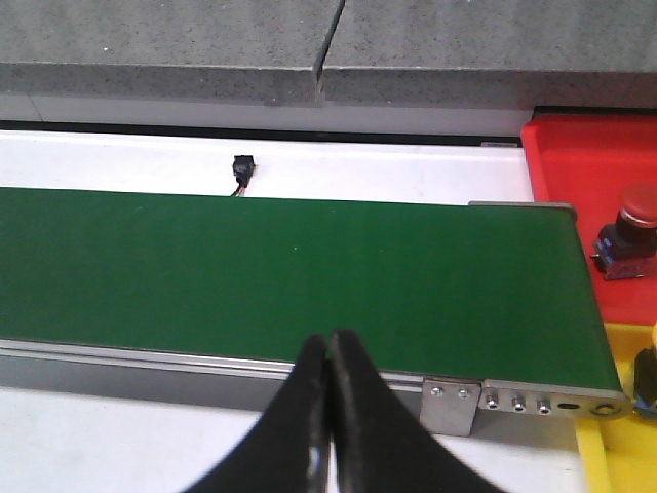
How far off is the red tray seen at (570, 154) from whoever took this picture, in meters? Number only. 0.529
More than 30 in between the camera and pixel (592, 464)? Nope.
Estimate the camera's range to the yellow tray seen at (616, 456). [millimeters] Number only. 323
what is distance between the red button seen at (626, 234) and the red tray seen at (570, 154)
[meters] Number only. 0.163
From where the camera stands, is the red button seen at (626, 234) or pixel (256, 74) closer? red button seen at (626, 234)
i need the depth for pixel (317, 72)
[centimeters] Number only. 52.0
